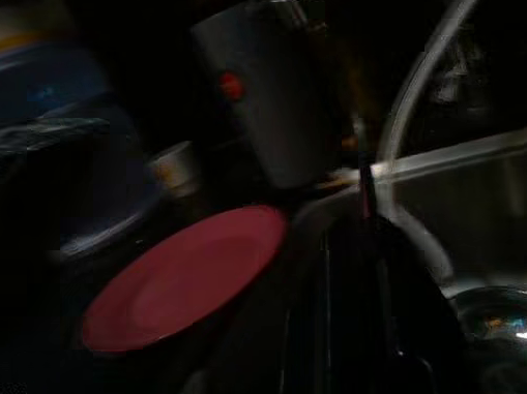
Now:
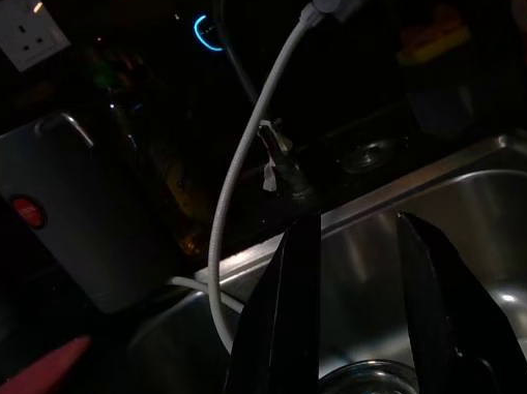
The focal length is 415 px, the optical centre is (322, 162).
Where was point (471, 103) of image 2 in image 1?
out of view
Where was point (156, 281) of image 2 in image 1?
[321, 169]
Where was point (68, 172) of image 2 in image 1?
[268, 53]
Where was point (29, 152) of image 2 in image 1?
[240, 30]
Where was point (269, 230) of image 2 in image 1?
[437, 141]
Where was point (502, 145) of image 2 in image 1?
out of view
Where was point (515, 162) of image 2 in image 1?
out of view
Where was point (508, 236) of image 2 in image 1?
out of view
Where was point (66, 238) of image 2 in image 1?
[259, 114]
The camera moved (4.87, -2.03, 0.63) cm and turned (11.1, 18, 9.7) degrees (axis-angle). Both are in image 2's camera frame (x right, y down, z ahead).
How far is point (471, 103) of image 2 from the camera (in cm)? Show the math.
Same point in image 1: out of view, so can't triangulate
Depth by eye ≈ 49.4 cm
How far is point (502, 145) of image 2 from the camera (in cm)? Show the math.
Same point in image 1: out of view, so can't triangulate
Depth by eye ≈ 46.9 cm
